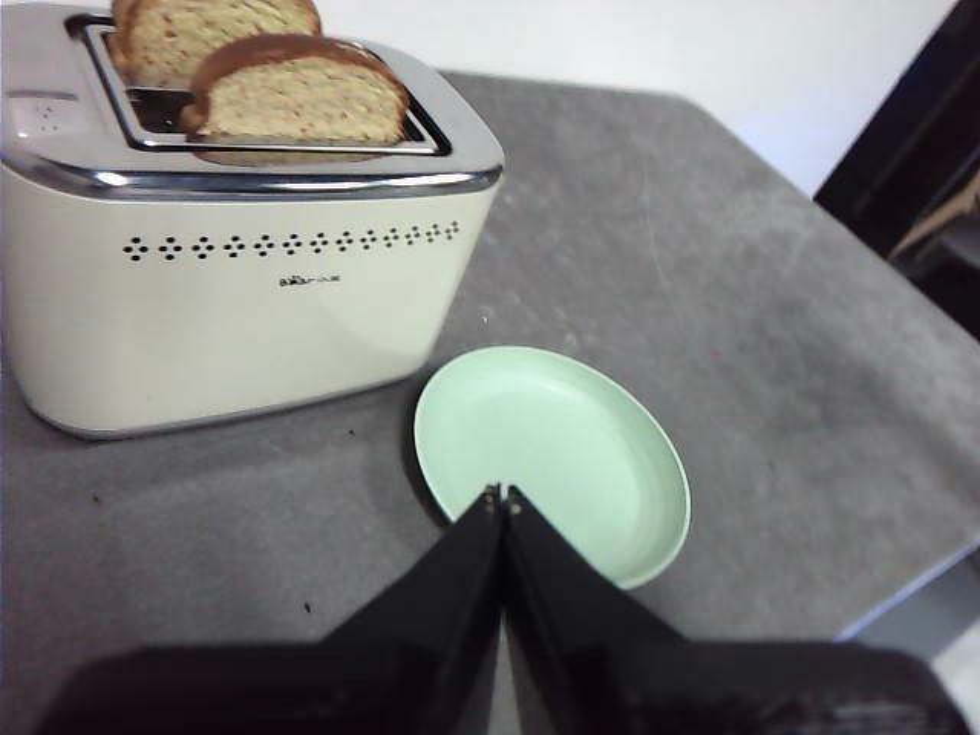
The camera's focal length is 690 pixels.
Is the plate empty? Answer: Yes, there is nothing on the plate.
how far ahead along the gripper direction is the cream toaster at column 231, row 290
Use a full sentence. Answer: Measured along the approach axis, the fingertips are short of the cream toaster at column 231, row 290 by 219mm.
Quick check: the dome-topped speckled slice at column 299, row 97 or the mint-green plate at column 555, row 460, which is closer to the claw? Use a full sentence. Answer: Of the dome-topped speckled slice at column 299, row 97 and the mint-green plate at column 555, row 460, the one closer to the gripper's fingertips is the dome-topped speckled slice.
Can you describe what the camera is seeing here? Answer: A cream toaster with a shiny metal rim stands on a grey surface, with two slices of bread sticking out of its slots. An empty pale green plate lies beside it. The dark jaws of a gripper reach in from the bottom of the view.
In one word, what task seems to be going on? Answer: Toasting
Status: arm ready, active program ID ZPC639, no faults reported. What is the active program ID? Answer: It is ZPC639.
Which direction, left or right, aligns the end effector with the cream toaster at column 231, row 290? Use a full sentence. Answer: In the photo, the cream toaster at column 231, row 290 is found to the left of the gripper.
